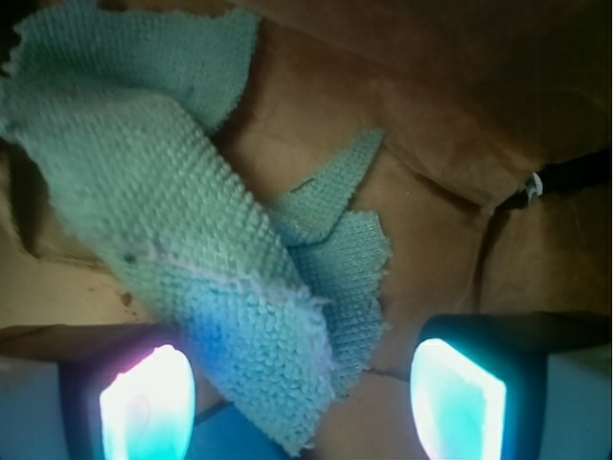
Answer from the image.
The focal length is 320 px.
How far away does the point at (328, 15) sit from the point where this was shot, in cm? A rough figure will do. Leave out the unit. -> 7
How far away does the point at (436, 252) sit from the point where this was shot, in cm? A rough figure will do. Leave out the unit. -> 10
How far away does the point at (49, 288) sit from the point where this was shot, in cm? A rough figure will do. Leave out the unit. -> 10
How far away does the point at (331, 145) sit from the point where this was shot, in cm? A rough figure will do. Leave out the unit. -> 10
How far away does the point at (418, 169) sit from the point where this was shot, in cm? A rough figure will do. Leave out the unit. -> 9
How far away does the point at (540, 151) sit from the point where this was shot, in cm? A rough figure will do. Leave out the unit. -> 7
